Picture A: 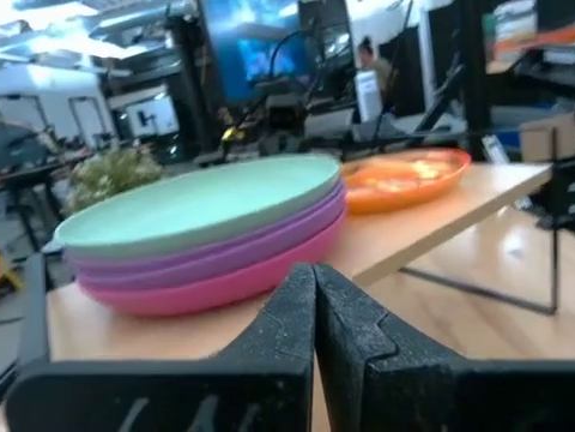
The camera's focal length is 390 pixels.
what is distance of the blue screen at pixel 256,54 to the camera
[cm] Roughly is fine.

About 112 cm

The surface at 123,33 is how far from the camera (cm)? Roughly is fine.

About 450 cm

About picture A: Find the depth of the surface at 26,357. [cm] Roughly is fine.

About 14 cm

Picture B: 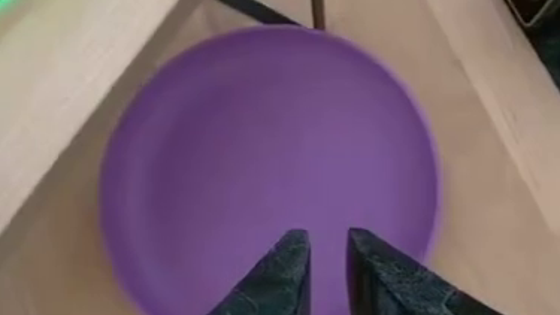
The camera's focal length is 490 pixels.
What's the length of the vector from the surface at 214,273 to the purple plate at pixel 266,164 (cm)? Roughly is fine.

About 7 cm

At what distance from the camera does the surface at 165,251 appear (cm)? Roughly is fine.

About 28 cm

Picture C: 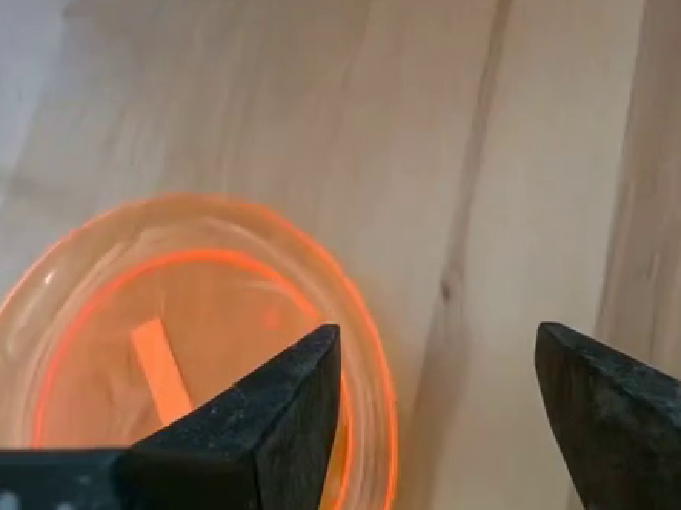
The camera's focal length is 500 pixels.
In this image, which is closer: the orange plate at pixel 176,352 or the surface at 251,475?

The surface at 251,475

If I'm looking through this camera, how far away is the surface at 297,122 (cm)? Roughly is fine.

About 19 cm

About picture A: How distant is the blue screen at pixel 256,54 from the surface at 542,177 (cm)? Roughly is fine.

About 95 cm

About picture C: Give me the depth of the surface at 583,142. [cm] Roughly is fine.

About 15 cm

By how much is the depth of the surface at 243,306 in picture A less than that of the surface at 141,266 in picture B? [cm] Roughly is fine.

6 cm

